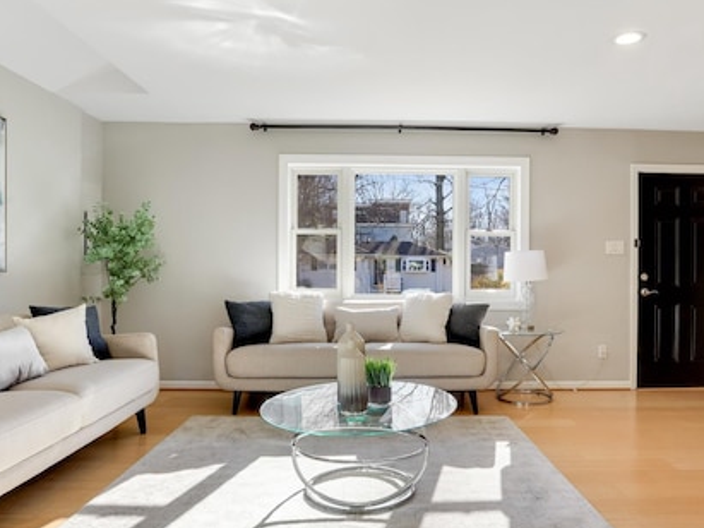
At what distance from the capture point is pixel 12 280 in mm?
3895

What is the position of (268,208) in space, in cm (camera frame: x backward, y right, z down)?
(-500, -78, -52)

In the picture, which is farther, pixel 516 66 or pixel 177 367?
pixel 177 367

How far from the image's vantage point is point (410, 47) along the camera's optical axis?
325 centimetres

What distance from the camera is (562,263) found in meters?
4.94

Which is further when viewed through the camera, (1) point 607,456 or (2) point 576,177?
(2) point 576,177

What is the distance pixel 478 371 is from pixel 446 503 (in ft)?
5.59

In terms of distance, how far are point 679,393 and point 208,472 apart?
13.9 feet

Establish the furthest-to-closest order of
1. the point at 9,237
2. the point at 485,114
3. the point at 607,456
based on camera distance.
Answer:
the point at 485,114 > the point at 9,237 > the point at 607,456

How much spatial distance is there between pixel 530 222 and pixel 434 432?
2.36 metres

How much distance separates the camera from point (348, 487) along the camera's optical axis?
106 inches

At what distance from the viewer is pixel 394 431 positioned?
7.56 ft

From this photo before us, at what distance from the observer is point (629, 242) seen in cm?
490

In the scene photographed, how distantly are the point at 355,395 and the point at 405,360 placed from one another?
1552mm

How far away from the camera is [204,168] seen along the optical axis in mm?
5031

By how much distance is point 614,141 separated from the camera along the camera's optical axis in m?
4.95

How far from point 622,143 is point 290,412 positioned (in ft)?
13.8

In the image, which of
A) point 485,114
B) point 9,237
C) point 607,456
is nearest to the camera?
point 607,456

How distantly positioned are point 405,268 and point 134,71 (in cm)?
279

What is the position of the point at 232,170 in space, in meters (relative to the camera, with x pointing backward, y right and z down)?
(-5.03, -1.12, -0.88)

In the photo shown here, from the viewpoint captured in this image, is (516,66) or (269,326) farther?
(269,326)

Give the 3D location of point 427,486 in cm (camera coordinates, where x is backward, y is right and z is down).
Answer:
(-270, 40, 116)

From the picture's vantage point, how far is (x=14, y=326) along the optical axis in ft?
10.9
